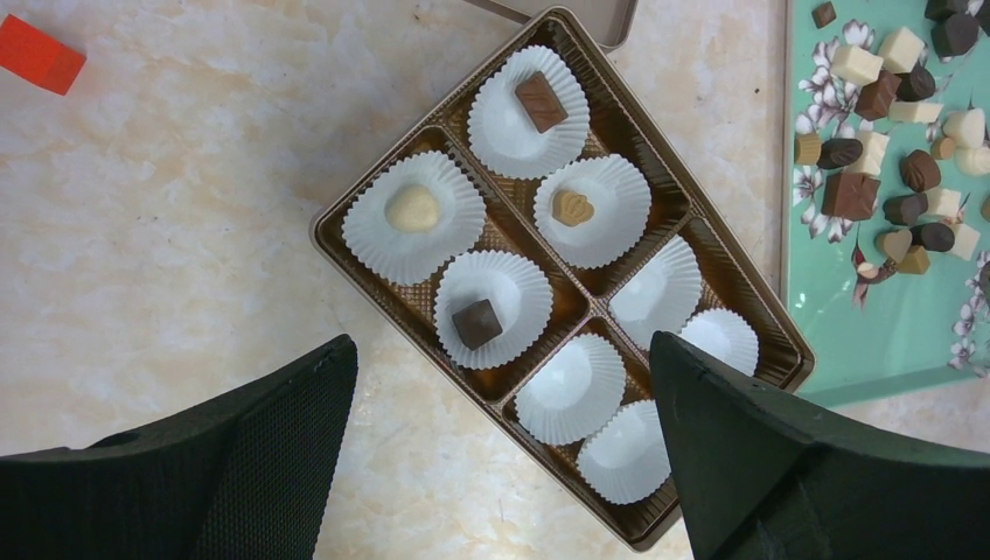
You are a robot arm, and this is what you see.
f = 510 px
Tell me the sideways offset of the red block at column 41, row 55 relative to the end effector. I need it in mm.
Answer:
Left: 234 mm.
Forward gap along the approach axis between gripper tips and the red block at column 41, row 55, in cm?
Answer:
16.8 cm.
